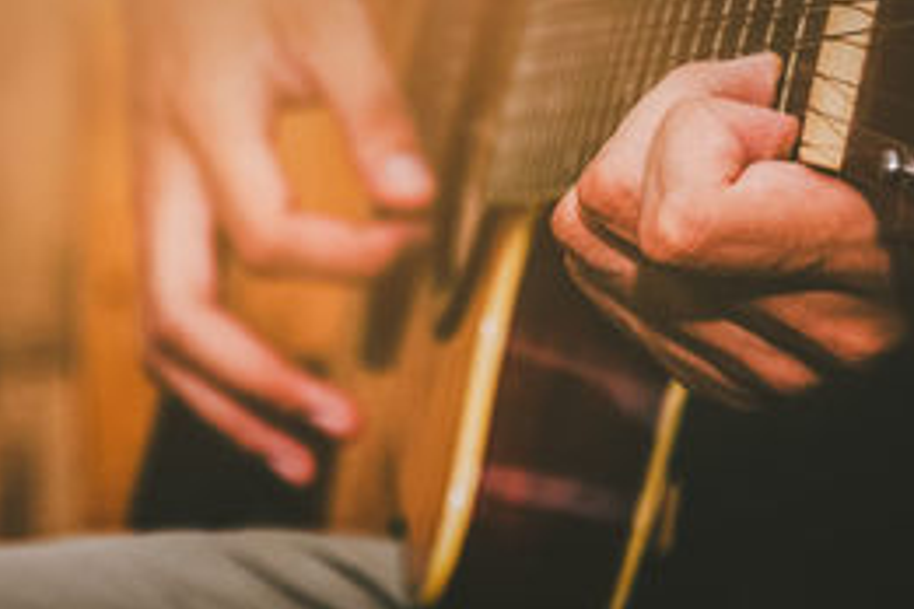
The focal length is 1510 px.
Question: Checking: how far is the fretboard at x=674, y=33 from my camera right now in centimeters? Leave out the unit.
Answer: 40.7

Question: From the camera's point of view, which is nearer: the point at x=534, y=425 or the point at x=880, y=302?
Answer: point at x=880, y=302

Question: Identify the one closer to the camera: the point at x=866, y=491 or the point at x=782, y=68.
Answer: point at x=782, y=68

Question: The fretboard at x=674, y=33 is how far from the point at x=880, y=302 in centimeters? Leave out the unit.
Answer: 8.9

